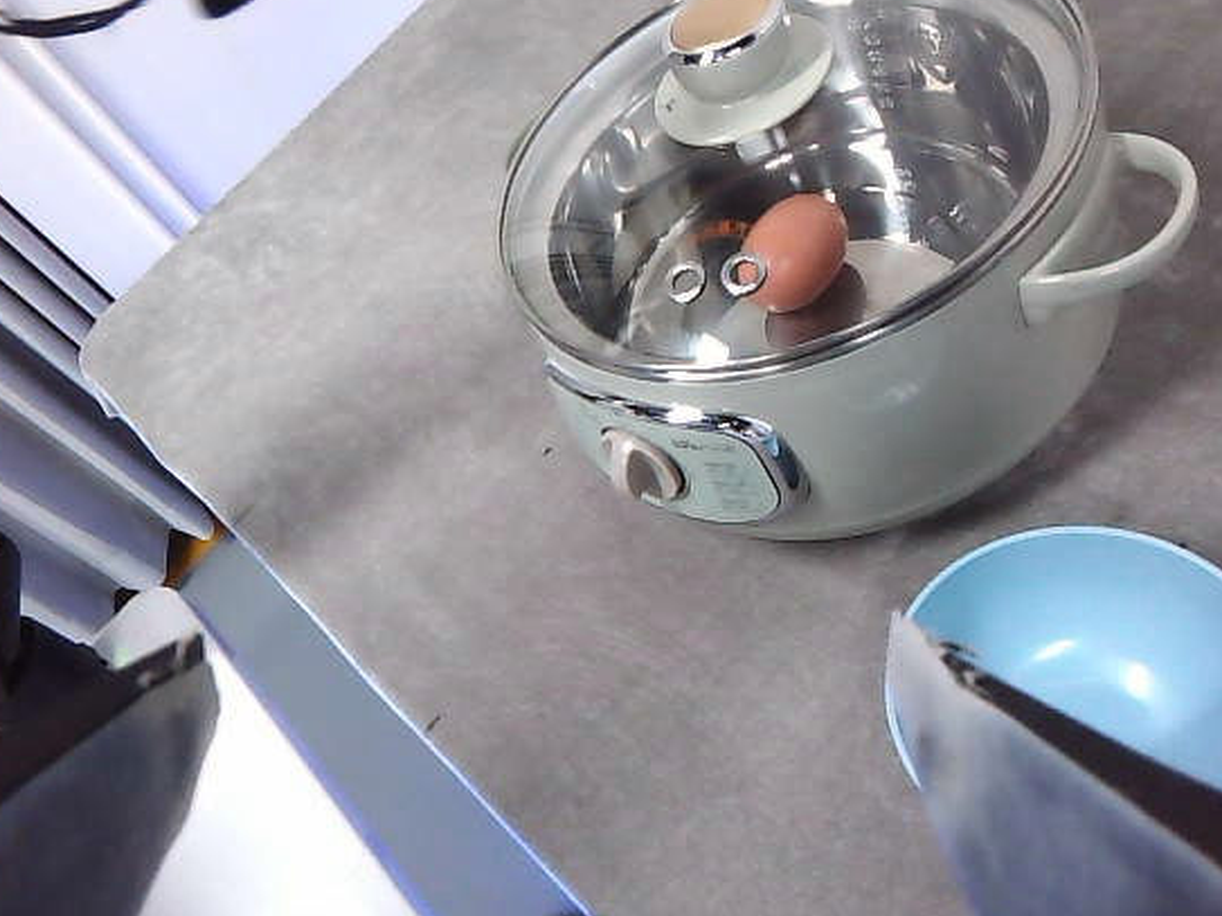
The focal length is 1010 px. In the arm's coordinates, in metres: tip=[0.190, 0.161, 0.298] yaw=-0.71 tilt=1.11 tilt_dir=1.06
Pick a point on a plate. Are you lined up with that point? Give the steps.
Plate: at (1081, 649)
Where the gripper would land if lowered straight down: below the picture
Offset right in the picture: about 0.101 m
Offset up in the picture: about 0.121 m
Picture right, in the arm's axes = (cos(yaw), sin(yaw)) = (cos(-0.71), sin(-0.71)) = (0.758, -0.652)
Picture up, in the arm's axes = (-sin(yaw), cos(yaw)) = (0.652, 0.758)
Move = offset right * picture right + offset up * picture up = 0.101 * (0.758, -0.652) + 0.121 * (0.652, 0.758) = (0.155, 0.026) m
New position = tip + move = (0.190, 0.161) + (0.155, 0.026) = (0.345, 0.187) m
Distance to move = sqrt(0.155^2 + 0.026^2) = 0.157 m
Lined up (within 0.02 m)? 0.157 >= 0.02, so no
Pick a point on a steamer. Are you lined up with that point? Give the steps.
Steamer: at (838, 286)
Where the gripper would land if lowered straight down: below the picture
Offset right in the picture: about 0.052 m
Offset up in the picture: about 0.309 m
Picture right, in the arm's axes = (cos(yaw), sin(yaw)) = (cos(-0.71), sin(-0.71)) = (0.758, -0.652)
Picture up, in the arm's axes = (-sin(yaw), cos(yaw)) = (0.652, 0.758)
Move = offset right * picture right + offset up * picture up = 0.052 * (0.758, -0.652) + 0.309 * (0.652, 0.758) = (0.241, 0.200) m
New position = tip + move = (0.190, 0.161) + (0.241, 0.200) = (0.431, 0.361) m
Distance to move = sqrt(0.241^2 + 0.200^2) = 0.313 m
Lined up (within 0.02 m)? 0.313 >= 0.02, so no
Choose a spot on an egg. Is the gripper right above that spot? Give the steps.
Egg: at (795, 248)
Where the gripper would land if lowered straight down: below the picture
Offset right in the picture: about 0.037 m
Offset up in the picture: about 0.287 m
Picture right, in the arm's axes = (cos(yaw), sin(yaw)) = (cos(-0.71), sin(-0.71)) = (0.758, -0.652)
Picture up, in the arm's axes = (-sin(yaw), cos(yaw)) = (0.652, 0.758)
Move = offset right * picture right + offset up * picture up = 0.037 * (0.758, -0.652) + 0.287 * (0.652, 0.758) = (0.215, 0.193) m
New position = tip + move = (0.190, 0.161) + (0.215, 0.193) = (0.405, 0.354) m
Distance to move = sqrt(0.215^2 + 0.193^2) = 0.289 m
Lined up (within 0.02 m)? 0.289 >= 0.02, so no
